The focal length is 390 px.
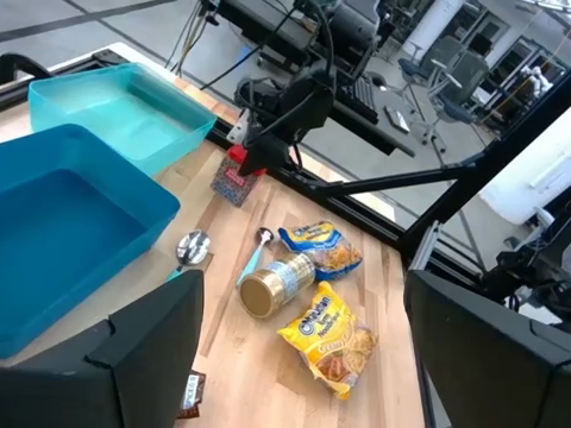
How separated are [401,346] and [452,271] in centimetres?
32.2

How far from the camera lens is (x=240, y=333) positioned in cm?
47.9

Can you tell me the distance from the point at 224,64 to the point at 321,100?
117.21 inches

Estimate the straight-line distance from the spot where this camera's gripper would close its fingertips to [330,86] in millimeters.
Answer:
399

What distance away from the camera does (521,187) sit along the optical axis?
3827 mm

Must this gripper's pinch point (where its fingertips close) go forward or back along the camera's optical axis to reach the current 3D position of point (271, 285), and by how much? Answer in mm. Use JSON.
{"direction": "forward", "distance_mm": 373}

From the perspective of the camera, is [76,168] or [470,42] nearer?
[76,168]

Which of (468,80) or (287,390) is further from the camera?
(468,80)

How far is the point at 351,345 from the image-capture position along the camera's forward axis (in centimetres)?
50.3

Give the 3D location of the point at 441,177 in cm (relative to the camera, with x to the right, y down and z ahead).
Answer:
(29.5, -6.8, 73.6)

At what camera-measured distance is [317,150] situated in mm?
2914

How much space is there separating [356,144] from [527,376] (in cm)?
340.4

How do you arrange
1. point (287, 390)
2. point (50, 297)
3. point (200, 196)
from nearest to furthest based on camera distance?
point (50, 297), point (287, 390), point (200, 196)

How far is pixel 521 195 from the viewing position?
3.85 m

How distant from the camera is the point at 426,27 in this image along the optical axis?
15.473 feet

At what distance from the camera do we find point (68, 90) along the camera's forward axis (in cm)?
57.3

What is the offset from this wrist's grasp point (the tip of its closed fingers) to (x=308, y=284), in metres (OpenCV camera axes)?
(0.026, 0.082, 0.445)

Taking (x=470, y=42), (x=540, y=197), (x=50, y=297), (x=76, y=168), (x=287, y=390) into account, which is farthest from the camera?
(x=470, y=42)

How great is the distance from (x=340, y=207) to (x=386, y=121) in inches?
23.03

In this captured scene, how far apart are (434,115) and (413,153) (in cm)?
428.0

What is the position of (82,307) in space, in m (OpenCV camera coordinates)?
(-0.214, 0.099, 0.397)

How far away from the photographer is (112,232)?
0.48 meters

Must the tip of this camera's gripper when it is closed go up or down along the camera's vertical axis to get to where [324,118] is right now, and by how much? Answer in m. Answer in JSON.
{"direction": "up", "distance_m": 0.144}

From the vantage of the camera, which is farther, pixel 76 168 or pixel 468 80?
pixel 468 80

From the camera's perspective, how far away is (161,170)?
613 mm

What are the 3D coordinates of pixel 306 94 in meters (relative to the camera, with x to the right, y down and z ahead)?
(0.026, -0.150, 0.486)

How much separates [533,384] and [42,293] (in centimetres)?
43.7
